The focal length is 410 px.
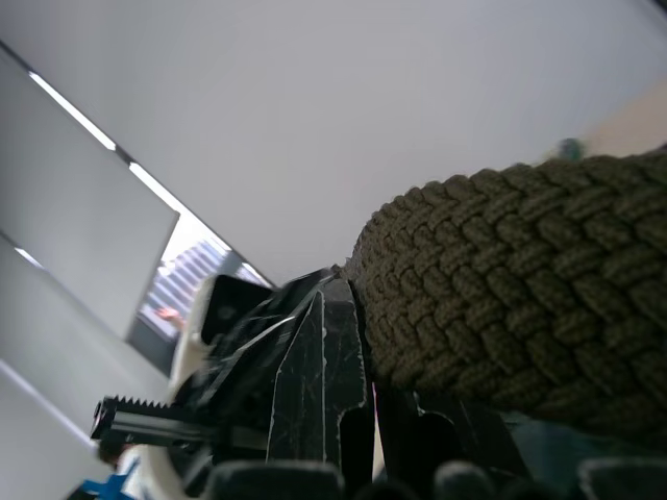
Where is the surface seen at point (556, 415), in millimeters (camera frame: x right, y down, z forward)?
(30, 23, 56)

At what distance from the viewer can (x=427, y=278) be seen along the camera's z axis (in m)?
0.066

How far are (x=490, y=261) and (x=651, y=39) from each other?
2.736 ft

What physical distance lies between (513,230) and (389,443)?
39mm

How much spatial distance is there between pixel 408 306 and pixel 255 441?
9.7 centimetres

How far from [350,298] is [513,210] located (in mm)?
34

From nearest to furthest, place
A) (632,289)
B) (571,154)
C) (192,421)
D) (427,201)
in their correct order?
(632,289)
(427,201)
(192,421)
(571,154)

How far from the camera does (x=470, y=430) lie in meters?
0.061

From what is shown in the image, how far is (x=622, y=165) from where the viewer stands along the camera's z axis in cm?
6.2

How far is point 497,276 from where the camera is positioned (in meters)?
0.061

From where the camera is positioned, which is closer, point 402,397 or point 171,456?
point 402,397

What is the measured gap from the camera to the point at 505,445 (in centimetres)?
6.1

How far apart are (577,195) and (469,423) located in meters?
0.038

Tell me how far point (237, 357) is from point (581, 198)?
123mm

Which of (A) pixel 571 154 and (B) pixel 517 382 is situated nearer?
(B) pixel 517 382

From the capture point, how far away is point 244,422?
0.136 metres

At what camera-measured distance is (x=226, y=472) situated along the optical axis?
4.7 centimetres

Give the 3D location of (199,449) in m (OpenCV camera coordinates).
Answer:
(-0.049, 0.072, 0.146)

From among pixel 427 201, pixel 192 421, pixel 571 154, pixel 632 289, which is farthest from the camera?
pixel 571 154

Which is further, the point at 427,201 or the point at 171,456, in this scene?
the point at 171,456

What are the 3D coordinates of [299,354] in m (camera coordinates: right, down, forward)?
(-0.006, 0.018, 0.069)

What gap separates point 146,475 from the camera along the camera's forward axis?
16.2 centimetres

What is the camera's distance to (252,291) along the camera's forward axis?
0.217m
